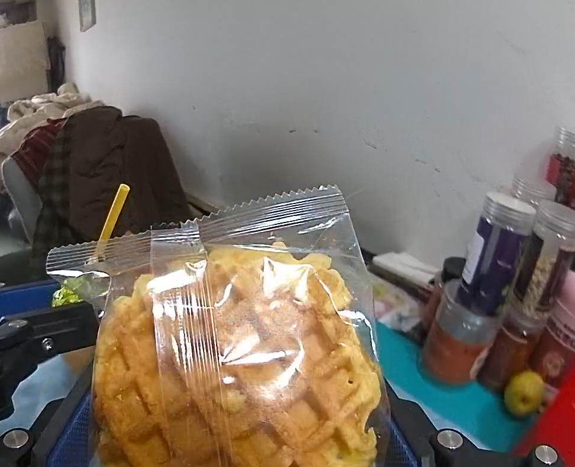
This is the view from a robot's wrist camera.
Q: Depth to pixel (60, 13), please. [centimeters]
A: 198.9 centimeters
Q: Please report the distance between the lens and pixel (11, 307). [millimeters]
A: 127 millimeters
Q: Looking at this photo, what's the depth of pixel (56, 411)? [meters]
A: 0.071 meters
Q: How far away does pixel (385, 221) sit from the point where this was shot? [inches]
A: 26.0 inches
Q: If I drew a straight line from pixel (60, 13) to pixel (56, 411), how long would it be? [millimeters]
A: 3023 millimeters
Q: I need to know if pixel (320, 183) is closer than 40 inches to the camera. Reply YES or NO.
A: YES
